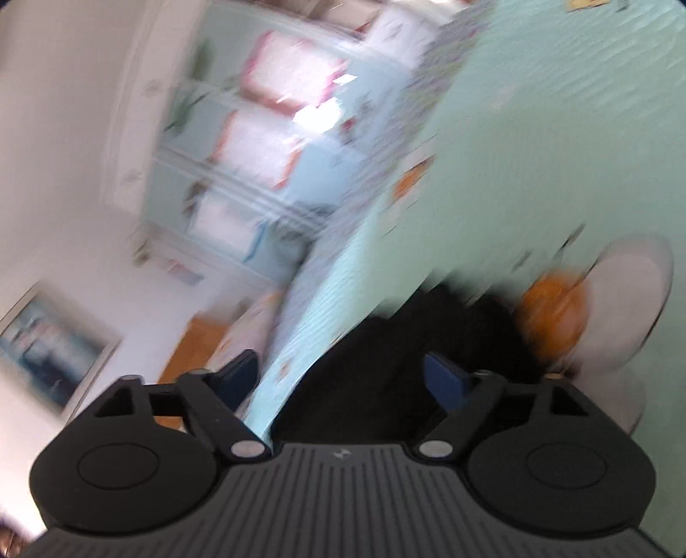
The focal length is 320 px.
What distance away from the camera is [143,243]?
2530 mm

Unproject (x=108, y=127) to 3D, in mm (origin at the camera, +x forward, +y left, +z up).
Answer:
(2047, 2109, 1357)

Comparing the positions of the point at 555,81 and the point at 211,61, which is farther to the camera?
the point at 211,61

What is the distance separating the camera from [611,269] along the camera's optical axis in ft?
0.444

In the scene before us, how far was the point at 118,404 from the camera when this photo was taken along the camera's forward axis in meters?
0.069

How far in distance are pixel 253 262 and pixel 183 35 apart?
2.126 metres

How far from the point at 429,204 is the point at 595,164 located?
30.4 cm

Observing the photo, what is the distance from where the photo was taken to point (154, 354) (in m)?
1.879

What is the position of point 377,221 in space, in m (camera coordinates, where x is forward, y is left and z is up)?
(0.715, -0.077, 0.129)

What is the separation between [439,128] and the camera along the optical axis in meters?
0.571

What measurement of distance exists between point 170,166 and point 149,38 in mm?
1199

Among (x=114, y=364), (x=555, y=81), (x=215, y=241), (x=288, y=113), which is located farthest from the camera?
(x=215, y=241)

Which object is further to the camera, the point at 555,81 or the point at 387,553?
the point at 555,81

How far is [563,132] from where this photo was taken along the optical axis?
8.53 inches

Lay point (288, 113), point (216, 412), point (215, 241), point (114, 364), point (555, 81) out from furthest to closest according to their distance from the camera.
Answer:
point (215, 241) → point (288, 113) → point (114, 364) → point (555, 81) → point (216, 412)

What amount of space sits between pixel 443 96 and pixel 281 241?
224.4 cm

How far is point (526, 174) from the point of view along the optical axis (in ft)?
0.849

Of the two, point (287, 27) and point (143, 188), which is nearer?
point (287, 27)

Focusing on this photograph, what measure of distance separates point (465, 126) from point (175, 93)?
252.6 centimetres

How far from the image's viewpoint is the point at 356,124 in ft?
7.019

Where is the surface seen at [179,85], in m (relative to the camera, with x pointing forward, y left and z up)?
(1.962, 1.310, 1.542)

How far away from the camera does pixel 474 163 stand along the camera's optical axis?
37.6 centimetres

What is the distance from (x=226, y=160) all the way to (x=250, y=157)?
0.210 meters
